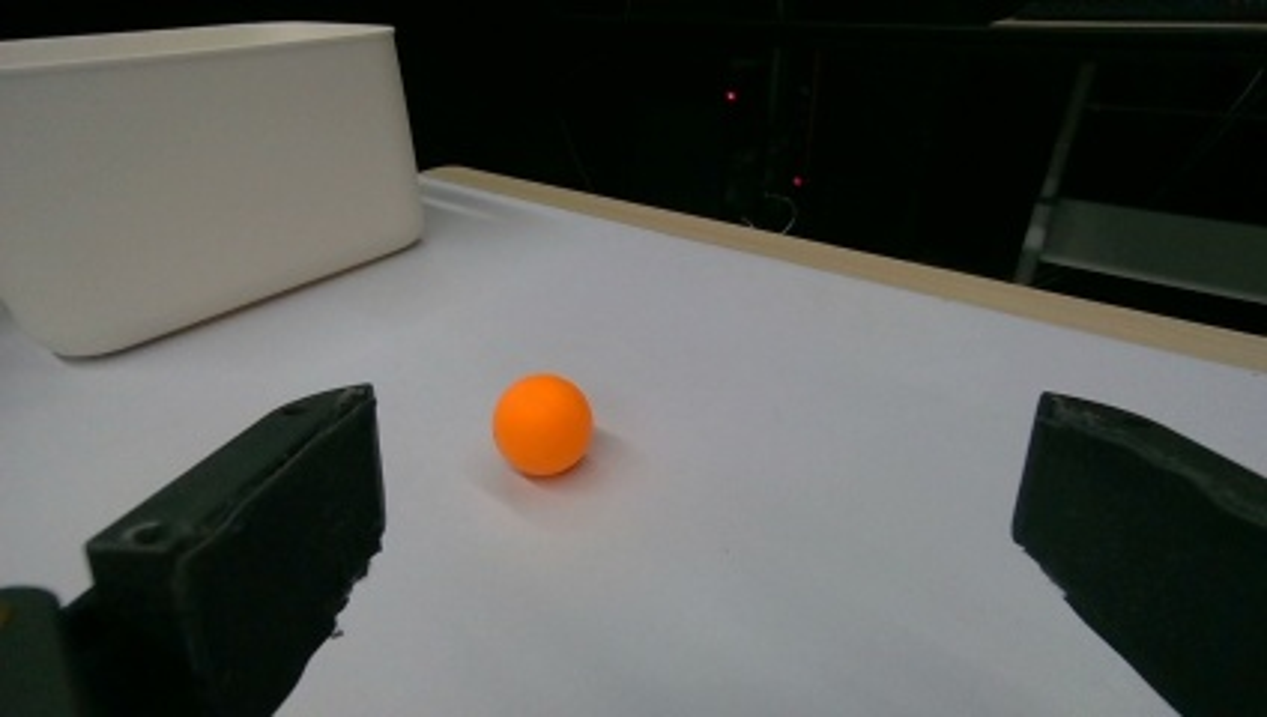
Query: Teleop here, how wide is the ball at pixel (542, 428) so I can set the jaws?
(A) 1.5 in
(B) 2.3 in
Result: A
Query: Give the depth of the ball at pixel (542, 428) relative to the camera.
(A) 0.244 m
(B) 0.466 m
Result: A
